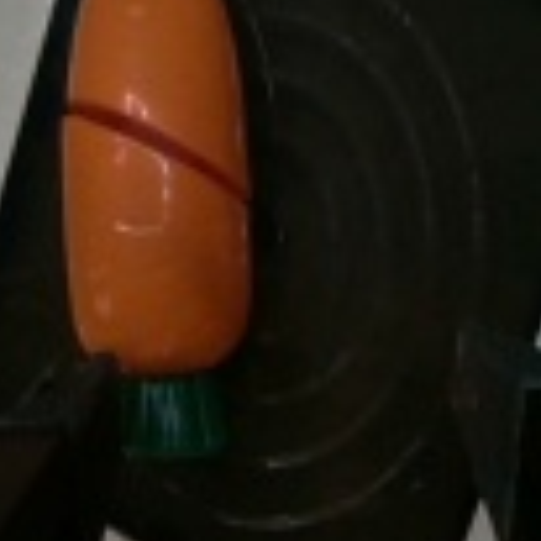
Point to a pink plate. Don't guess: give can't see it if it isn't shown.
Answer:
can't see it
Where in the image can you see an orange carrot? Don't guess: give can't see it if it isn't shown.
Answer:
column 154, row 97
